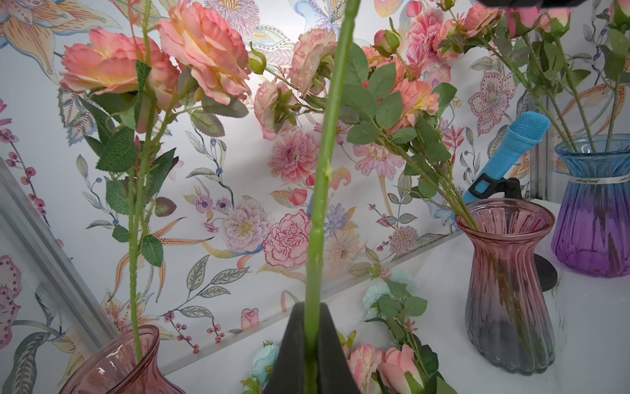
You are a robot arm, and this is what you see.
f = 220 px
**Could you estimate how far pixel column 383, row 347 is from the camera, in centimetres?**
The depth is 39.6 cm.

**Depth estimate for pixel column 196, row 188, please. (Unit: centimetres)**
Approximately 46.9 cm.

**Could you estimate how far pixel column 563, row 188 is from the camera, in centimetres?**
62.6 cm, roughly.

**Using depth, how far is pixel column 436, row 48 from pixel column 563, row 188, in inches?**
Roughly 21.0 in in a straight line.

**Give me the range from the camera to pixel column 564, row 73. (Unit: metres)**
0.406 m, roughly.

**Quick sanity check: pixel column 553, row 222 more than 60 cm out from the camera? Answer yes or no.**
No.

